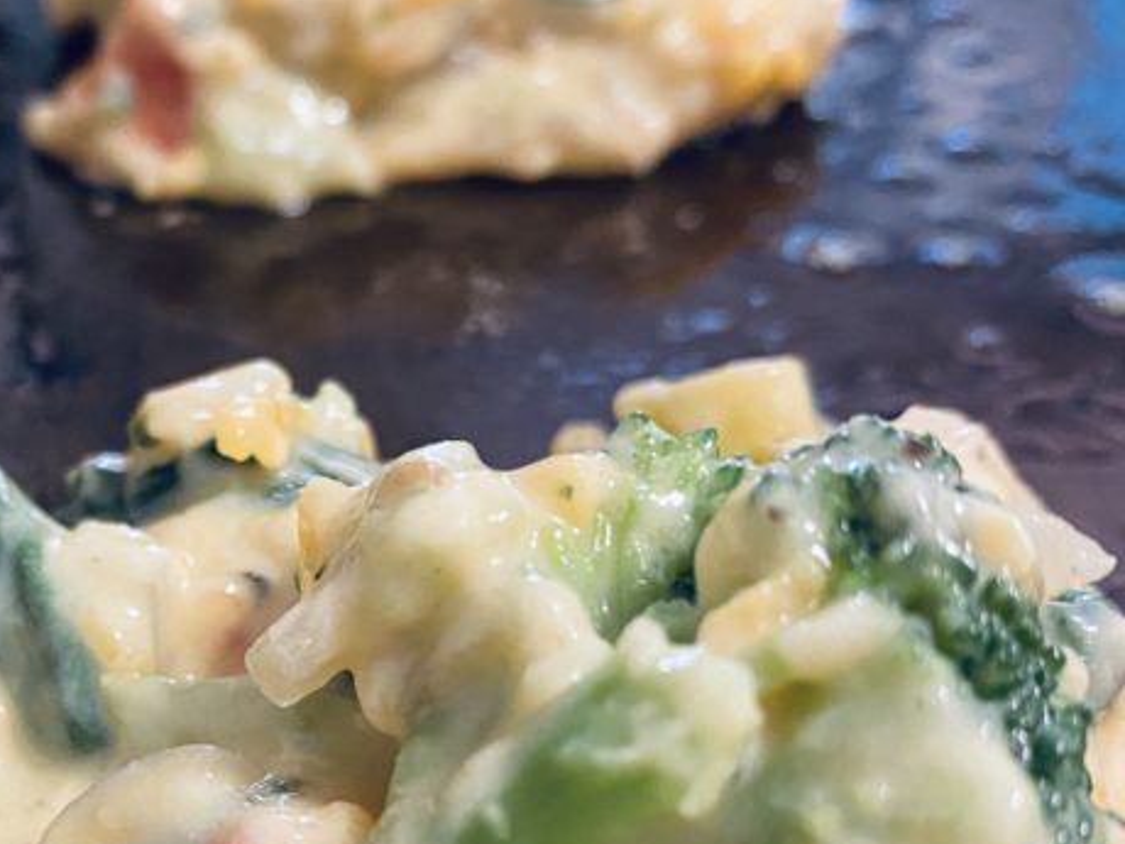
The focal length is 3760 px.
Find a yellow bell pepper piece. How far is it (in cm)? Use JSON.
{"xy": [732, 404], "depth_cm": 20.6}
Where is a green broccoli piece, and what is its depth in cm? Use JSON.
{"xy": [955, 620], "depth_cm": 16.5}
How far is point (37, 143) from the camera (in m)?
0.281
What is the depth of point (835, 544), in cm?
16.7
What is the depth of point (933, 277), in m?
0.260
